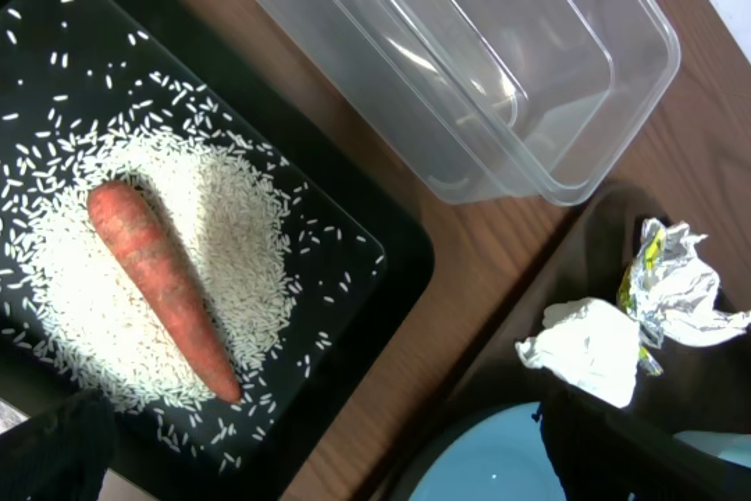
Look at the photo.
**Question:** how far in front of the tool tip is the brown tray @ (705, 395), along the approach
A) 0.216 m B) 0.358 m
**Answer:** A

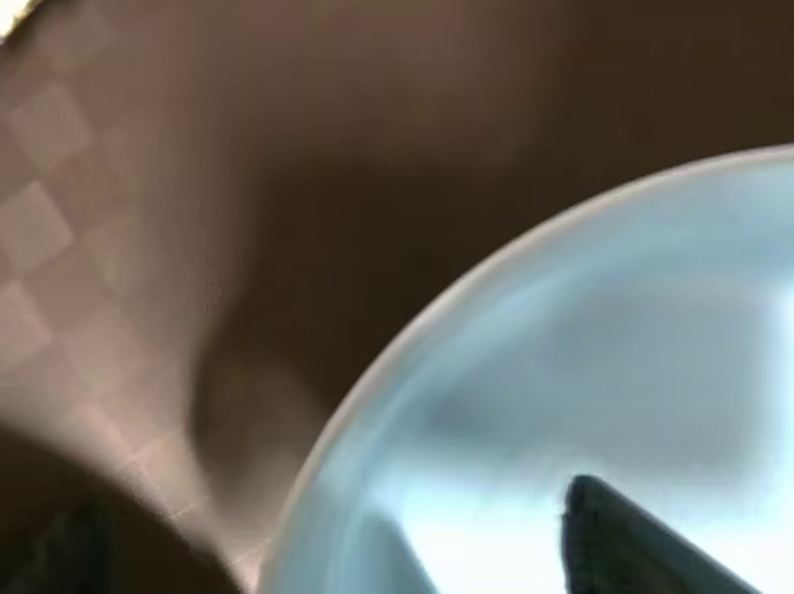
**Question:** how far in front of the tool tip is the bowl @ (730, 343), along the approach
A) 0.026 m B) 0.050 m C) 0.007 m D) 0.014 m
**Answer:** A

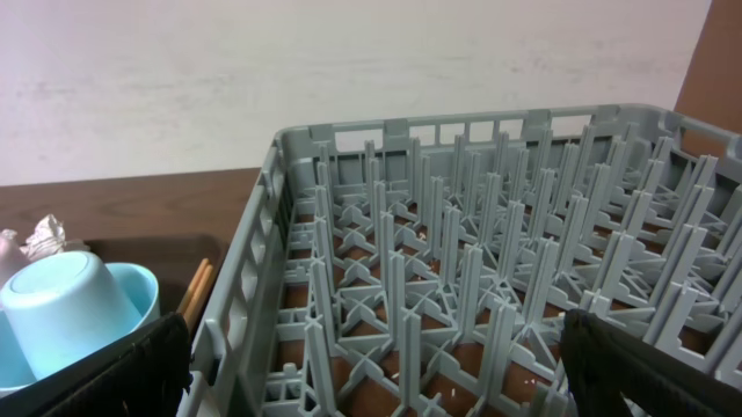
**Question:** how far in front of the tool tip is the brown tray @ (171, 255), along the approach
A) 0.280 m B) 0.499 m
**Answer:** A

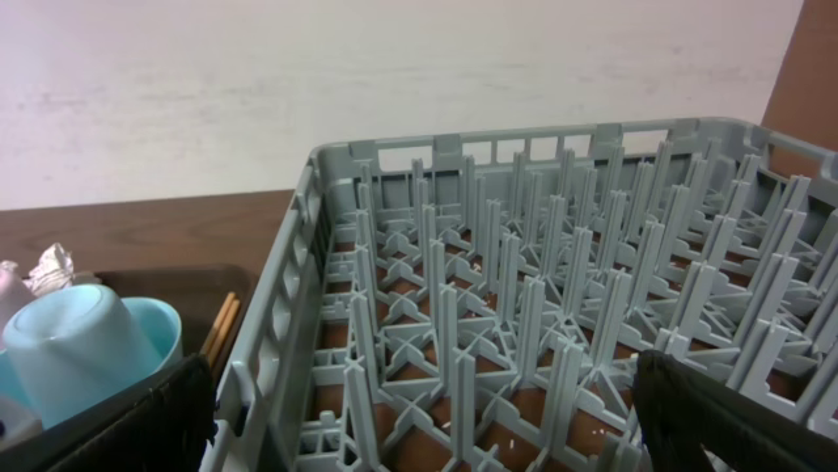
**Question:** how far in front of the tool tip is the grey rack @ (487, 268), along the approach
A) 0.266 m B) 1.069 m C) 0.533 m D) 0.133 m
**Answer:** A

